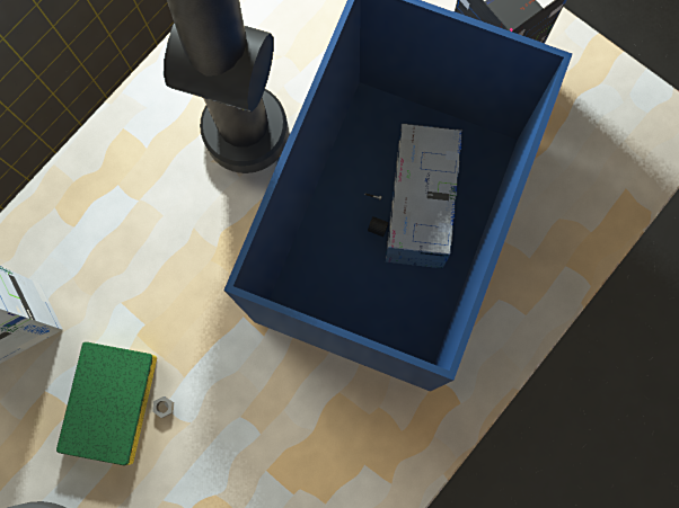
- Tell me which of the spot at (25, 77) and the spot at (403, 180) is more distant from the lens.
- I'd go with the spot at (25, 77).
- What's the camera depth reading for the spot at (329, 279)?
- About 36 inches.
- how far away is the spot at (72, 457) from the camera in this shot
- Its depth is about 35 inches.
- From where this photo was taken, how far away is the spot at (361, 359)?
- Close to 33 inches.
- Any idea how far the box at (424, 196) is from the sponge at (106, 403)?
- Best guess: 15 inches.
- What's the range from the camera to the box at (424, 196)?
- Roughly 34 inches.
